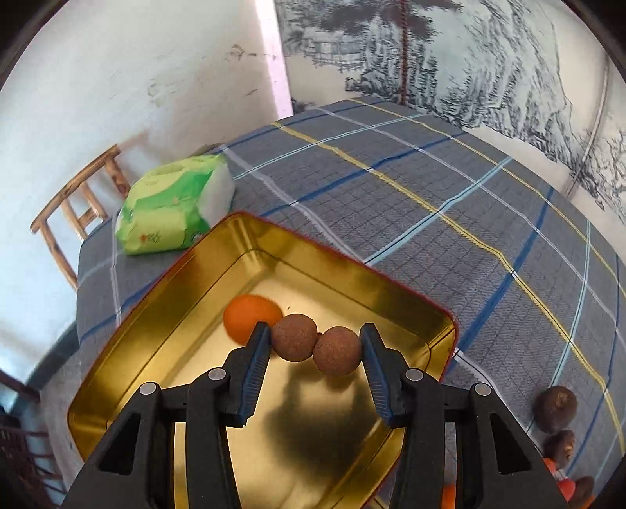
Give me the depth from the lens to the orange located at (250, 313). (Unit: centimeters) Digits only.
14.2
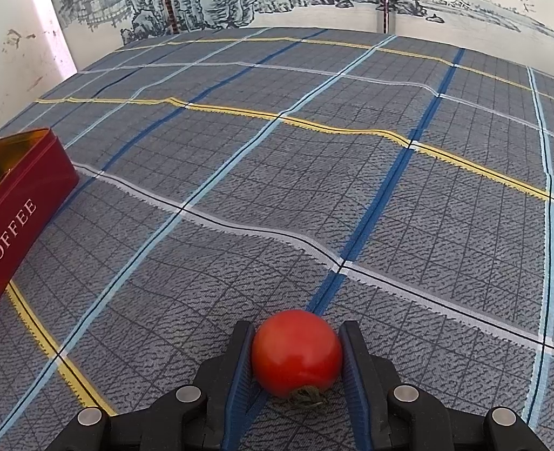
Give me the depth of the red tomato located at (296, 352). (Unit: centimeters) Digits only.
9.7
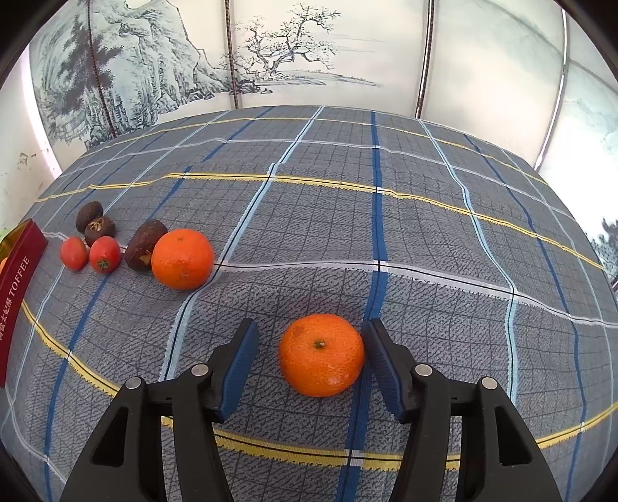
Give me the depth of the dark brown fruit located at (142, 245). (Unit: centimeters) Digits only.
13.4
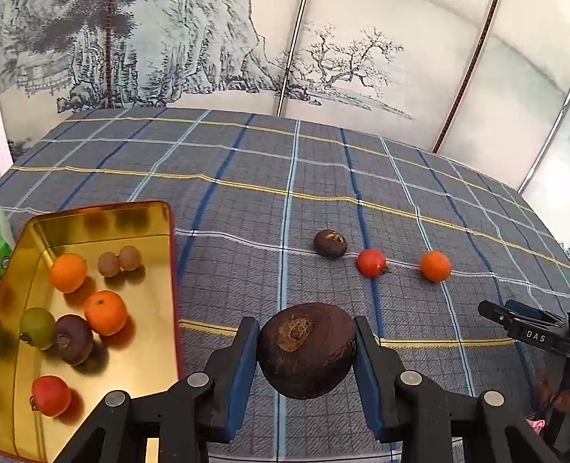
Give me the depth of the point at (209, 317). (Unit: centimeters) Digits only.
24.0
